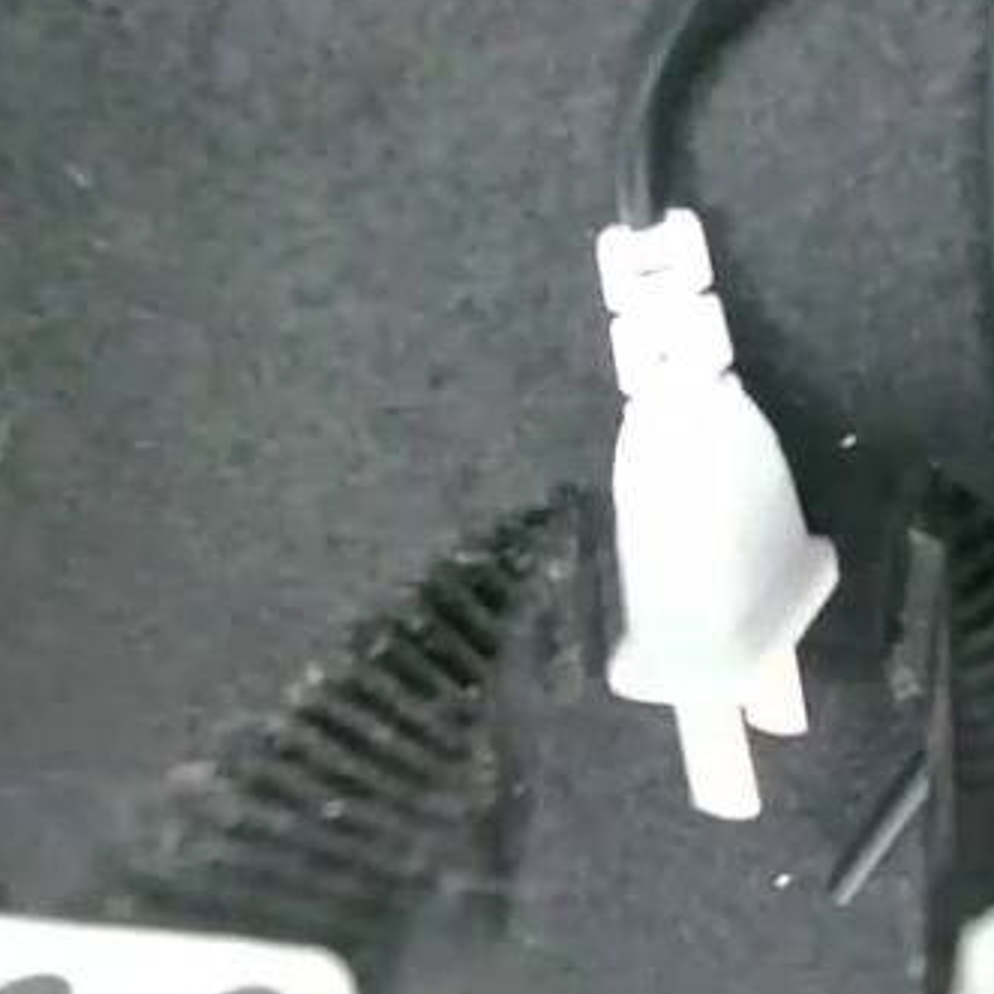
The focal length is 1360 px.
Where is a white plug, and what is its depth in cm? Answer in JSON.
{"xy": [728, 575], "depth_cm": 11.5}
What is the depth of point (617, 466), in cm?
12.9
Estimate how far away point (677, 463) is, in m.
0.116
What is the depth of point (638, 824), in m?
0.152
